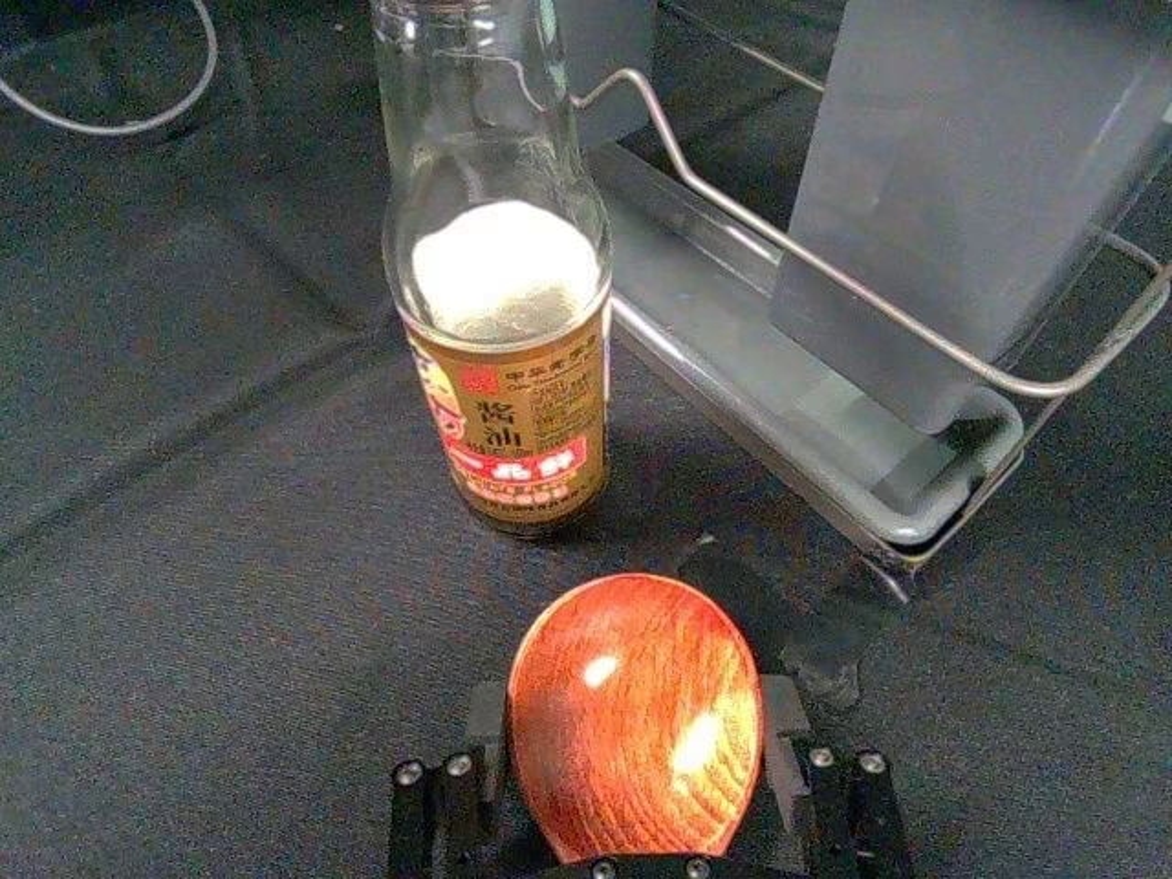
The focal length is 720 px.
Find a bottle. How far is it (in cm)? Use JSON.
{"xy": [495, 229], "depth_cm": 13.2}
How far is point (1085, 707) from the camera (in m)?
0.20
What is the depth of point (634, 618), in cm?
18.6
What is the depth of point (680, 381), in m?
0.25
